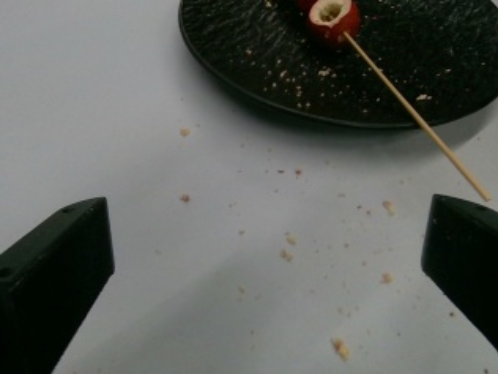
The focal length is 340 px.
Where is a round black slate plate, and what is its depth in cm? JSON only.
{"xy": [438, 43], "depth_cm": 21.9}
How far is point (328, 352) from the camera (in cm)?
12.8
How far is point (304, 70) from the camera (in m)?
0.203
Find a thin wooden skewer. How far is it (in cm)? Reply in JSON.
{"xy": [423, 123], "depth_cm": 16.3}
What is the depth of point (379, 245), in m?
0.153
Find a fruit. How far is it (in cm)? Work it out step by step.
Pixel: (334, 19)
Endpoints: (308, 25), (360, 25)
Span in pixels = 360 - 308 = 52 px
Actual span: about 3.1 cm
Depth = focal length * actual span / span in pixels = 340 * 3.1 / 52 = 20.3 cm
